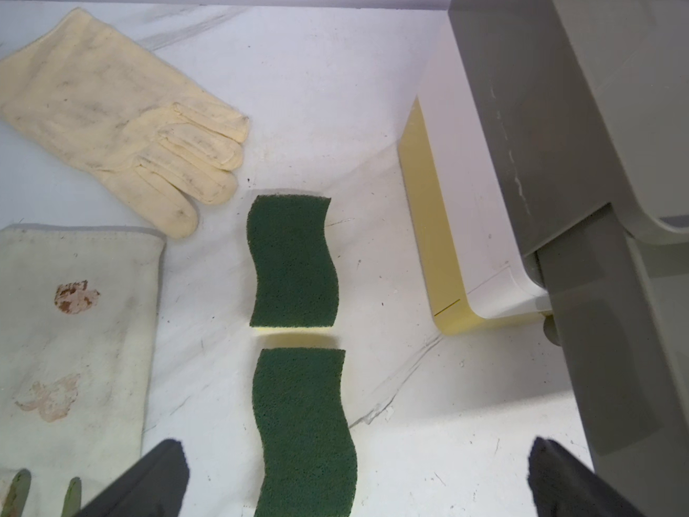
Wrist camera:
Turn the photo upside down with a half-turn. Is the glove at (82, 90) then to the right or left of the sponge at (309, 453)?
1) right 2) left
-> 1) right
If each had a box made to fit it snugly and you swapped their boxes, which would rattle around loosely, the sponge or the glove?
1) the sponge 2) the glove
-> 1) the sponge
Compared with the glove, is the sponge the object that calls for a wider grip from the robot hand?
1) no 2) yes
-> 1) no
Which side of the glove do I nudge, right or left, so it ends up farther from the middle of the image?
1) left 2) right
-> 2) right
